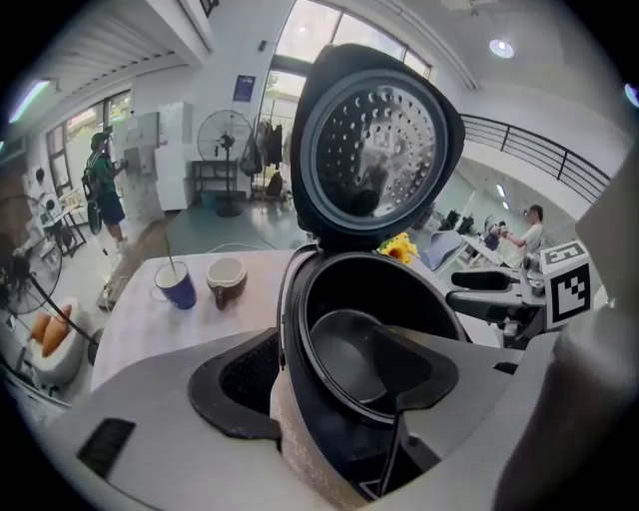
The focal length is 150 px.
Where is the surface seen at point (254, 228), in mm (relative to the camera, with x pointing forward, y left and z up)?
(1948, 973, 373)

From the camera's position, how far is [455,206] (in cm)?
486.7

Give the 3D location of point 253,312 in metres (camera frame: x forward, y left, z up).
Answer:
(0.321, 0.168, -0.135)

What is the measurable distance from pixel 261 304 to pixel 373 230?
306 millimetres

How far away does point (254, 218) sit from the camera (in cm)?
215.3

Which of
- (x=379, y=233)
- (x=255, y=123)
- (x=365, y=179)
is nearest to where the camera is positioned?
(x=365, y=179)

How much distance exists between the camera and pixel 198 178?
2.005 metres

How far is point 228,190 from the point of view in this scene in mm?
1973

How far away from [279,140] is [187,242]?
2058 mm

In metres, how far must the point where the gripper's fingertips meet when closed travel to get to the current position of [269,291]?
0.314

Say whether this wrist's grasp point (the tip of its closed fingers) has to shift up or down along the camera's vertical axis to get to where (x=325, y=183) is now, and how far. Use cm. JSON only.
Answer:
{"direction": "up", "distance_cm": 15.1}

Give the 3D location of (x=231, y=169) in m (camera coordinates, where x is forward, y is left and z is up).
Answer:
(2.236, 1.677, 1.542)

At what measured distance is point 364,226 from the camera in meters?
0.249

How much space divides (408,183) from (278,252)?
1.455 feet

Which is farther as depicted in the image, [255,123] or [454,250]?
[255,123]

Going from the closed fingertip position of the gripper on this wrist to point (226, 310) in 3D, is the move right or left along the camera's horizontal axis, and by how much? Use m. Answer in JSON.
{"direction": "left", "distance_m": 0.237}

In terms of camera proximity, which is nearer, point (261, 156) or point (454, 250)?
point (454, 250)

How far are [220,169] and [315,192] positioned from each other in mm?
2953

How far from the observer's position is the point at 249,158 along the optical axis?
2.119 meters

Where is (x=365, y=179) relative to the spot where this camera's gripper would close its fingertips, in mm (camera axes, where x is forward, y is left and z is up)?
(96, -53, 166)

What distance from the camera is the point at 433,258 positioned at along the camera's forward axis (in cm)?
133.5

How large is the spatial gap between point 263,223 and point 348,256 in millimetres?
2149

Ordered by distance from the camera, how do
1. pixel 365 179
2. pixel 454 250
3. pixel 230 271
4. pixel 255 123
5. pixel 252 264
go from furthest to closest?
pixel 255 123, pixel 454 250, pixel 252 264, pixel 230 271, pixel 365 179

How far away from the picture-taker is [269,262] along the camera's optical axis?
0.466 m

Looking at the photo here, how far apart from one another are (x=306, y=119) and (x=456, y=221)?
7.258 m

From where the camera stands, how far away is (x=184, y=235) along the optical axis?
59.56 inches

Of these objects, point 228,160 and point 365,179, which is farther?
point 228,160
